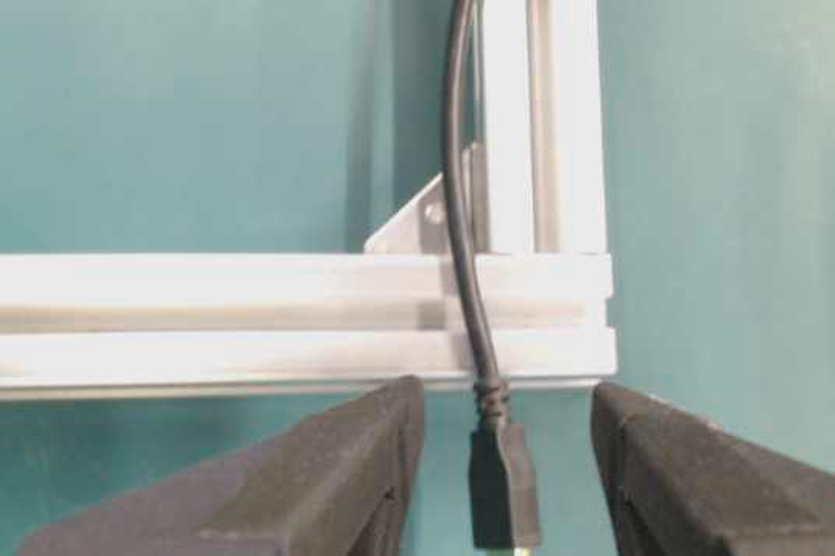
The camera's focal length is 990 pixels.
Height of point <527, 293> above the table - 1.0 inches
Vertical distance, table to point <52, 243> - 0.0 inches
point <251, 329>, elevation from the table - 0.9 inches
